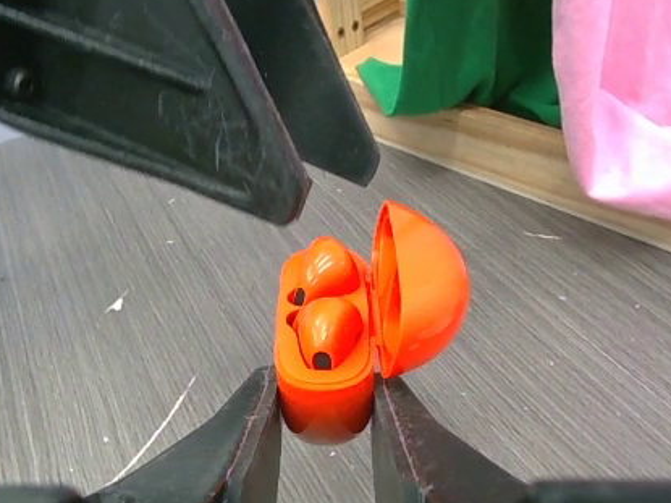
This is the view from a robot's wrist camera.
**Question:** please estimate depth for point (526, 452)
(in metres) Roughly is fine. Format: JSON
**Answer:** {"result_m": 0.30}

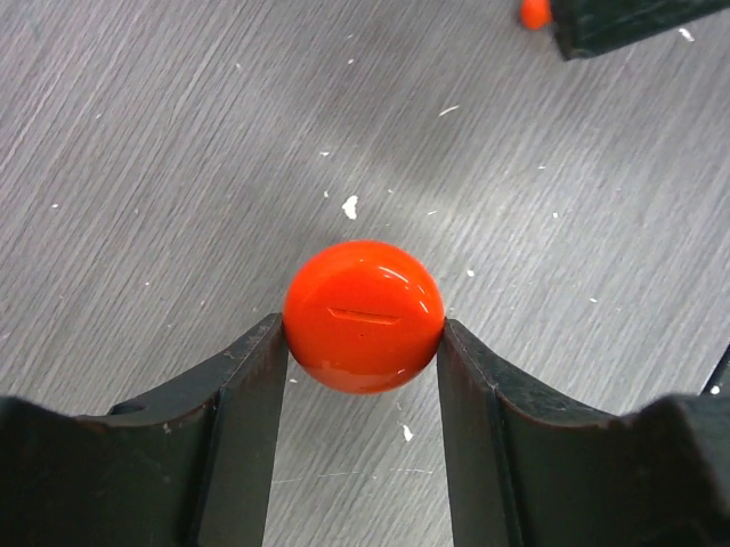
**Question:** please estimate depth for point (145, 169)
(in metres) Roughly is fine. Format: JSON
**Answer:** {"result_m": 0.20}

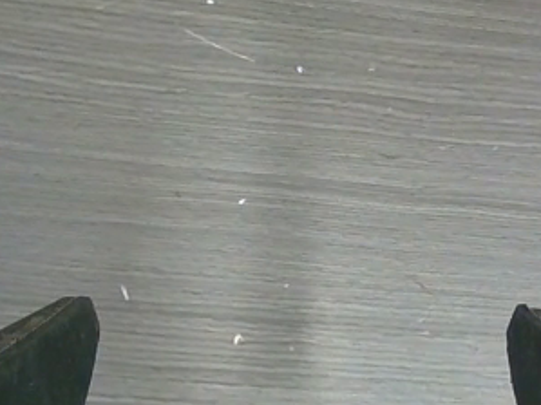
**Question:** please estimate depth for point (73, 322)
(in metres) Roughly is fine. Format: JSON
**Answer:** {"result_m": 0.13}

